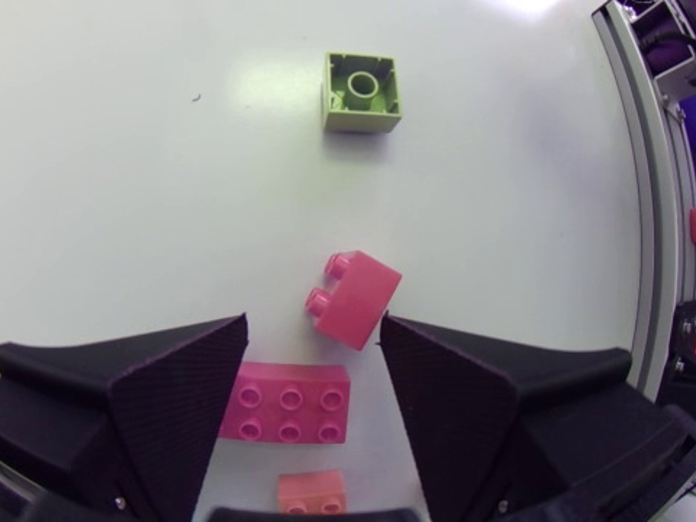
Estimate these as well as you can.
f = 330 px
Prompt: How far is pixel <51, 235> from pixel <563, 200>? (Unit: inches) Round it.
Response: 11 inches

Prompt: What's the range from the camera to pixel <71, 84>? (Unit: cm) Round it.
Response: 12 centimetres

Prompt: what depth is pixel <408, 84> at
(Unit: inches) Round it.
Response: 6 inches

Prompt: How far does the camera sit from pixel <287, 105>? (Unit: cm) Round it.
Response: 14 centimetres

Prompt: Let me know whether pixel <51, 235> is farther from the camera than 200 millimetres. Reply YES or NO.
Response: NO

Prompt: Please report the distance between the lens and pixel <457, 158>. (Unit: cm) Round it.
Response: 15 centimetres

